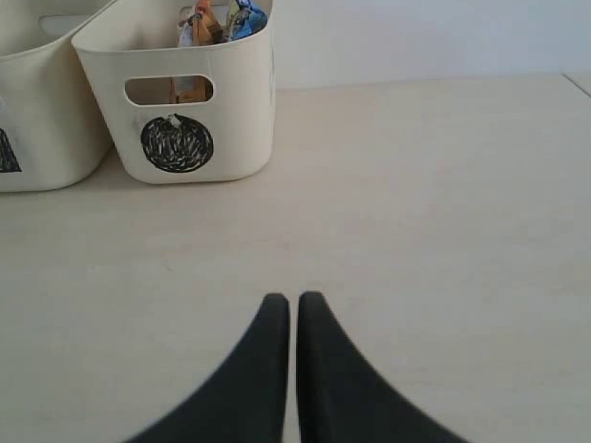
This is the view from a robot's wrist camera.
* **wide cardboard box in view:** 0.
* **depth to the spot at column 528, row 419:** 270 millimetres.
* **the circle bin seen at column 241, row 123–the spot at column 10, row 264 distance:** 231 millimetres.
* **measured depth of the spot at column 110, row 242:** 418 millimetres.
